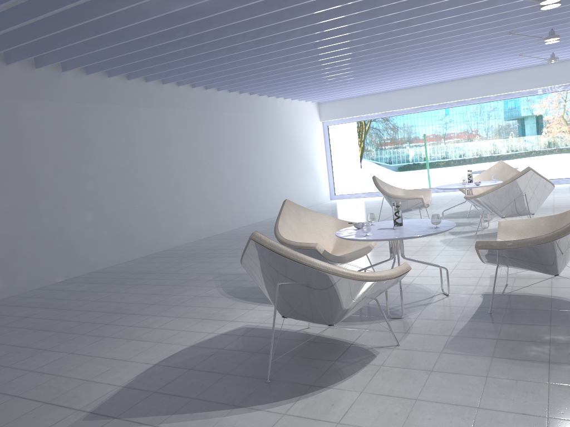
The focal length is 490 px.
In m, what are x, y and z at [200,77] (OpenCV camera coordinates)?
(-1.30, -2.09, 7.53)

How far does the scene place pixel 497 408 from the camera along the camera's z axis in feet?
6.49

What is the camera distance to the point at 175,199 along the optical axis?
7.56m

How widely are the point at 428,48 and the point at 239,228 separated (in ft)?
14.1

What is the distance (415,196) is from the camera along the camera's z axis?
6.35m

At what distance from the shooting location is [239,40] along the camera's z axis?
217 inches

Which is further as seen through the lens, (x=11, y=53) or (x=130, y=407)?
(x=11, y=53)

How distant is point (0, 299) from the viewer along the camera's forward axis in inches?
201

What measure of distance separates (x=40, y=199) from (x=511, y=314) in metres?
4.96

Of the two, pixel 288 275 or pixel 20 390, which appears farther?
pixel 20 390

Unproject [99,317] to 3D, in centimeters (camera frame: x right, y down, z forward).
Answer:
(-151, 84, 402)

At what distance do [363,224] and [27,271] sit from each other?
404 cm

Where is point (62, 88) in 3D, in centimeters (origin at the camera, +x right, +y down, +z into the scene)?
(-267, -151, 593)

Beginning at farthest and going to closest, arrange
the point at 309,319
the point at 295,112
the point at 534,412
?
the point at 295,112, the point at 309,319, the point at 534,412

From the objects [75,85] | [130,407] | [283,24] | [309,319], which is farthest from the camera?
[75,85]

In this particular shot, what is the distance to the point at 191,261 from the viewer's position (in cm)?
609

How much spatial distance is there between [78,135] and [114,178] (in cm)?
73

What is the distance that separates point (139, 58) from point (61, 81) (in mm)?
1020

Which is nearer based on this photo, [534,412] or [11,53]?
[534,412]

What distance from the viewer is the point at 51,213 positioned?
18.8 feet

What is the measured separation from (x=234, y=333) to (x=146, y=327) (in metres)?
0.78

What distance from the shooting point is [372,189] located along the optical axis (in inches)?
545

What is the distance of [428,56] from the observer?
791cm
